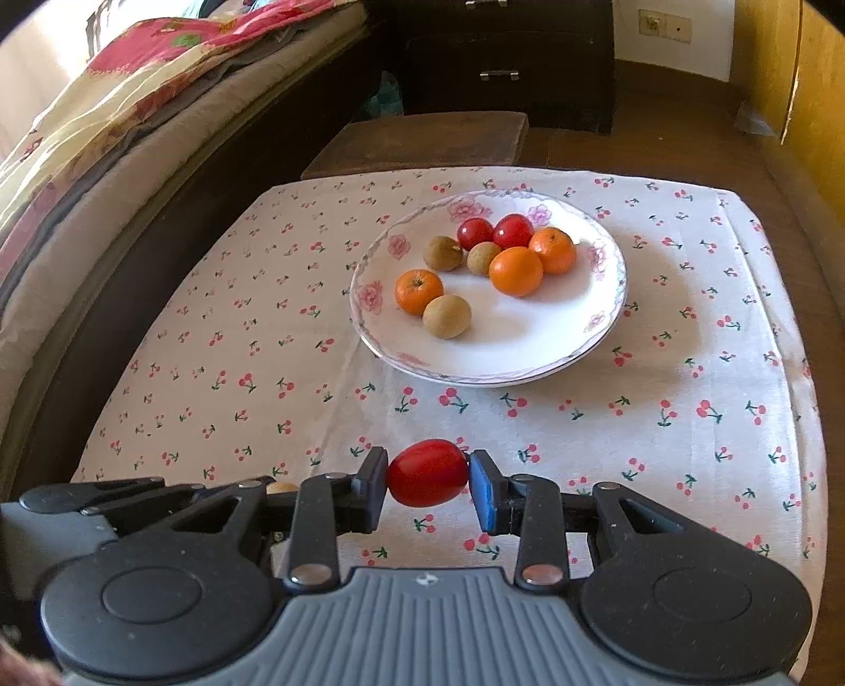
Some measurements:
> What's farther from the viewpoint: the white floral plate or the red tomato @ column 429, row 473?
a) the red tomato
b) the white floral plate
b
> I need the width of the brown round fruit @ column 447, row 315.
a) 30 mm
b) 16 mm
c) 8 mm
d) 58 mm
a
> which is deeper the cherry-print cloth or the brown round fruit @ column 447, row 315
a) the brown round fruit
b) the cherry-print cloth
b
